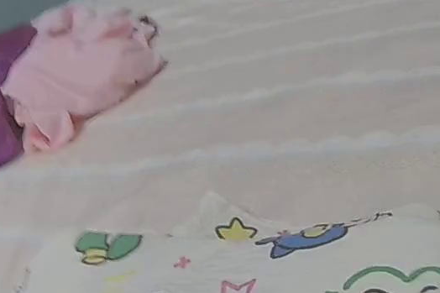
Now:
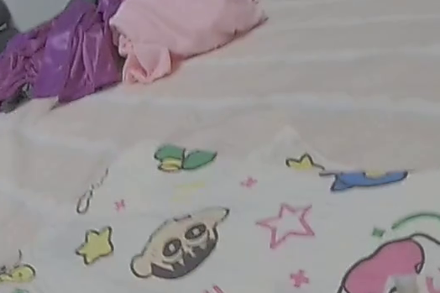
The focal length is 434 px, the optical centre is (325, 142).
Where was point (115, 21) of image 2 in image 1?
[7, 89]
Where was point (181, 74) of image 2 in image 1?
[86, 137]
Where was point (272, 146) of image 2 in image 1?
[198, 216]
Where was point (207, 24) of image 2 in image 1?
[105, 79]
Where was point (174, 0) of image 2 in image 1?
[66, 58]
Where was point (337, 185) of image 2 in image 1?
[276, 251]
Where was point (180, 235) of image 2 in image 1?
out of view
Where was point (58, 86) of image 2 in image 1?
out of view
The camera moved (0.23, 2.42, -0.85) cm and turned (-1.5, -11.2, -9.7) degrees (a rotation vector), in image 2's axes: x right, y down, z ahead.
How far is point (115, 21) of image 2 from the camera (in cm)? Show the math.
In image 1: (7, 89)
Lens distortion: too large to triangulate
Depth by eye ≈ 48.6 cm
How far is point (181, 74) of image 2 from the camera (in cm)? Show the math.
In image 1: (86, 137)
Lens distortion: too large to triangulate
Depth by eye ≈ 46.2 cm
